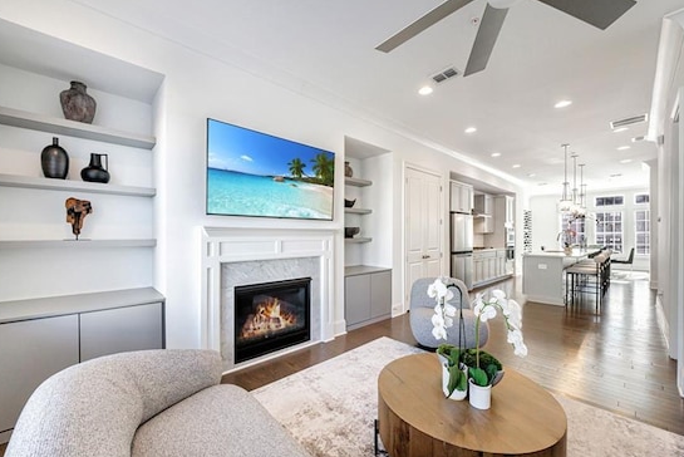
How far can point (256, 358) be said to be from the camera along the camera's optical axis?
2.98m

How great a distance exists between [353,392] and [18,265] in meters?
2.82

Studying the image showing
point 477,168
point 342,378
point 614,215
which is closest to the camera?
point 342,378

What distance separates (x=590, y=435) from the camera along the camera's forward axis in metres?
1.86

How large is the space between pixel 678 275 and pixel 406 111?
10.7ft

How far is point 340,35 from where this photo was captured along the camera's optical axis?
2592 mm

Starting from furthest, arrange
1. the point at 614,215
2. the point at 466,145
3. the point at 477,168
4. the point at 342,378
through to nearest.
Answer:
the point at 614,215 → the point at 477,168 → the point at 466,145 → the point at 342,378

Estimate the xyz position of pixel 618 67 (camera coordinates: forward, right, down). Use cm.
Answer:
(302, 277, -162)

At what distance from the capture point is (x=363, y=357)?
3057 mm

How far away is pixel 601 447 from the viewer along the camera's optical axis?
1744 millimetres

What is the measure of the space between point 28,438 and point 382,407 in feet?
4.54

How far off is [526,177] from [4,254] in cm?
1040

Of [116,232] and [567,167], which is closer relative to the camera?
[116,232]

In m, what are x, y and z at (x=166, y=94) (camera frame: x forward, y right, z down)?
(2.56, -1.50, -1.14)

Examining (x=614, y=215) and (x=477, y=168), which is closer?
(x=477, y=168)

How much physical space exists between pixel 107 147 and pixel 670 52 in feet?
17.0

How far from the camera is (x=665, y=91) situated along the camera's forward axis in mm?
3372

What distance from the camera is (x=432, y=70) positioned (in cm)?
313

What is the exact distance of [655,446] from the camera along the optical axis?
175cm

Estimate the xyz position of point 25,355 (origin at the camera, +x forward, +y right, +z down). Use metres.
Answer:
(1.89, -2.04, 0.82)

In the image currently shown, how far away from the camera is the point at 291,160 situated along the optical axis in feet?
10.6

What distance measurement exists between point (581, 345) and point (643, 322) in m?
1.81

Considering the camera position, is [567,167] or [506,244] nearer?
[567,167]
